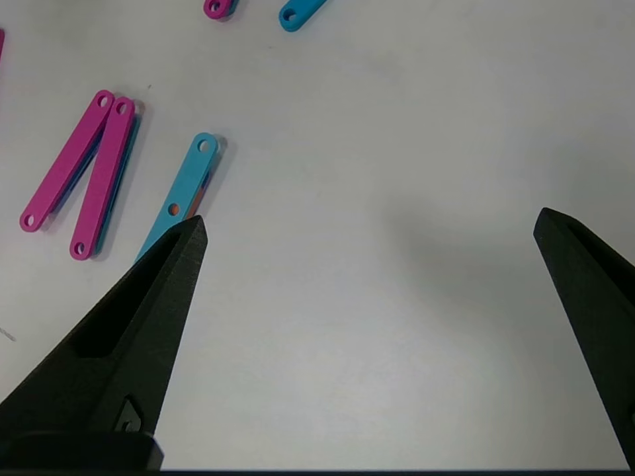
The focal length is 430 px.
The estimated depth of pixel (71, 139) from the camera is 348 millimeters.
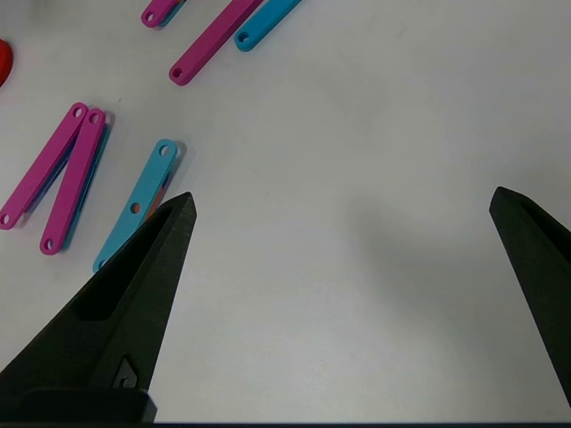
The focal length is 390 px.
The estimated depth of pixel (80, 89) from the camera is 374 millimeters.
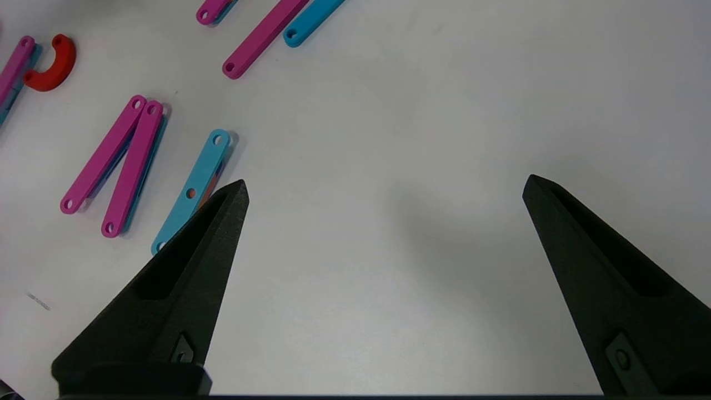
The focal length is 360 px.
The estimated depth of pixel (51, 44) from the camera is 390 millimeters.
